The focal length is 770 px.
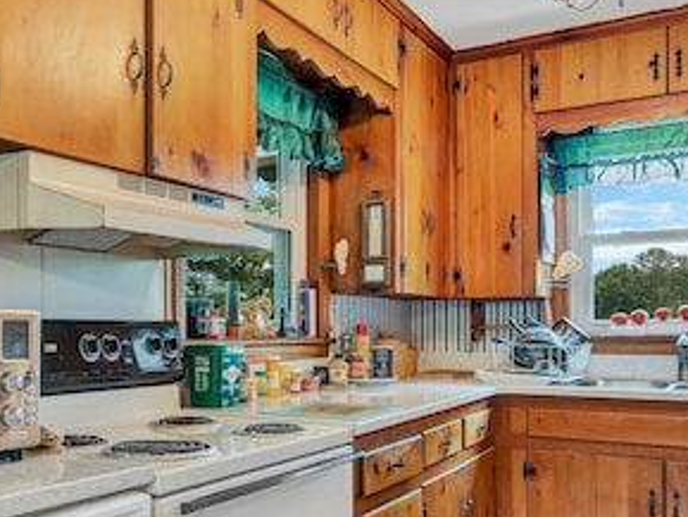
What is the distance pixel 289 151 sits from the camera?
2.96 m

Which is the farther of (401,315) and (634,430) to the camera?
(401,315)

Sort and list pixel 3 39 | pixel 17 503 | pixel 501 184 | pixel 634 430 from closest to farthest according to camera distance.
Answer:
pixel 17 503
pixel 3 39
pixel 634 430
pixel 501 184

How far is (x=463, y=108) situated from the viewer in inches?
150

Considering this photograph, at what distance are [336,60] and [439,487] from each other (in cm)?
151

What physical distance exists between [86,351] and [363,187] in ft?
5.32

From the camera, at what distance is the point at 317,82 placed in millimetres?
2997

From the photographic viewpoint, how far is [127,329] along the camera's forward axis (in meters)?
2.10

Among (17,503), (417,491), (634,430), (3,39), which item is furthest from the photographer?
(634,430)

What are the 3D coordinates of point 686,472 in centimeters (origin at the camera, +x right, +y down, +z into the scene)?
(123, 79, 289)

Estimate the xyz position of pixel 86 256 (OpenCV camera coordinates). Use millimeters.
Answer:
(-694, -5, 2021)

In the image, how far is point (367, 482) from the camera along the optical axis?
2.04m

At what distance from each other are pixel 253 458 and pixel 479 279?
2.33 m

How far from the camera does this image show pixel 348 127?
3298mm

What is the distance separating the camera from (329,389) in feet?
9.77

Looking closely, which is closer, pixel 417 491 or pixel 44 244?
pixel 44 244

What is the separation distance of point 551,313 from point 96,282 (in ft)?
7.95

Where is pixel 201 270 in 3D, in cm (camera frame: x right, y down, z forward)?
(-50, 4, 265)

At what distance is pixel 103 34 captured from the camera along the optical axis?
173 cm

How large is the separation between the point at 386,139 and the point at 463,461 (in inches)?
52.2

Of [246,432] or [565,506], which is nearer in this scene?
[246,432]

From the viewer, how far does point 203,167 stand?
2.04 m

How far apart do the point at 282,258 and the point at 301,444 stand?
143 centimetres
